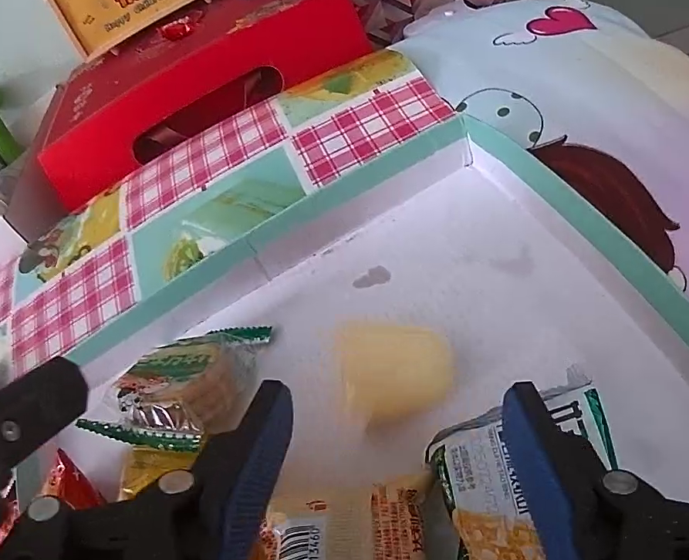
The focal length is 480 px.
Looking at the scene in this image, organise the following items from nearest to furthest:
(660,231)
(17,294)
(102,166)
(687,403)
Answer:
(687,403), (660,231), (17,294), (102,166)

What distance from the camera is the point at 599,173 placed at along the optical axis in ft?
0.647

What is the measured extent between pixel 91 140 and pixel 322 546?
0.396m

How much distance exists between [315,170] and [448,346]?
5.39 inches

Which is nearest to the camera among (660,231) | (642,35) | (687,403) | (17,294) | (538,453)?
(538,453)

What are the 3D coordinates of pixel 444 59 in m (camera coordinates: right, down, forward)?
(0.065, -0.149, 0.290)

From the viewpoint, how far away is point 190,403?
165 mm

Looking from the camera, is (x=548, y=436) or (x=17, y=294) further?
(x=17, y=294)

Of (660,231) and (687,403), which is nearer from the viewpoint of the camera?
(687,403)

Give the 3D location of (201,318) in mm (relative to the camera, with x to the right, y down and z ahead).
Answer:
(-72, 20, 231)

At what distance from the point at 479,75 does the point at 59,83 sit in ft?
1.861

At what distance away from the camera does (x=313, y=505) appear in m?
0.130

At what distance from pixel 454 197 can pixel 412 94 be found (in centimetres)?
9.4

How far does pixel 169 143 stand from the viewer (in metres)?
0.397

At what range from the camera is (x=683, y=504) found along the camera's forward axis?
6.2 centimetres

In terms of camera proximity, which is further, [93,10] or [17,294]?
[93,10]

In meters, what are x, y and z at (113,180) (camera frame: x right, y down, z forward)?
(-0.216, -0.089, 0.396)

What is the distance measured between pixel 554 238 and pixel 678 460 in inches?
4.10

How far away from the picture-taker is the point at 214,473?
8.2 cm

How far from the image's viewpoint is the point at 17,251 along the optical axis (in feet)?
1.174

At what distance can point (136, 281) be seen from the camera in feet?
0.872

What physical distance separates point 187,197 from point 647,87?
28.8 cm

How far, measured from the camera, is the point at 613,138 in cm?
20.7
